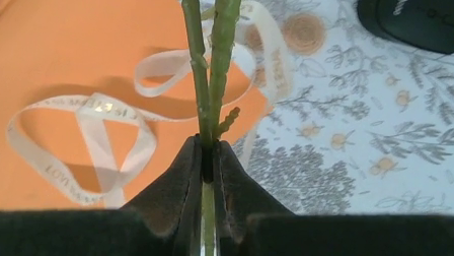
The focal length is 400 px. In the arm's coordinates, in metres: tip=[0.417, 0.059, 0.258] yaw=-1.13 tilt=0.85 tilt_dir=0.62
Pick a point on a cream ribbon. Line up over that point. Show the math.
Cream ribbon: pixel (93, 110)
Going straight down, the gripper lands at: (209, 147)
Offset right in the image ≈ -0.177 m
Offset up in the image ≈ -0.005 m, ignoring height (the point only appears above the landing spot because of the viewpoint)
Image right, in the arm's axes = (cos(yaw), sin(yaw)) = (cos(-1.13), sin(-1.13)) = (0.427, -0.904)
Image up, in the arm's axes = (-sin(yaw), cos(yaw)) = (0.904, 0.427)
Move = offset right × image right + offset up × image up = -0.177 × (0.427, -0.904) + (-0.005) × (0.904, 0.427) = (-0.080, 0.158) m
New position = tip + move = (0.417, 0.059) + (-0.080, 0.158) = (0.337, 0.217) m
Distance to move = √((-0.080)² + 0.158²) = 0.177 m
Lined up already (within 0.02 m)? 0.177 ≥ 0.02, so no
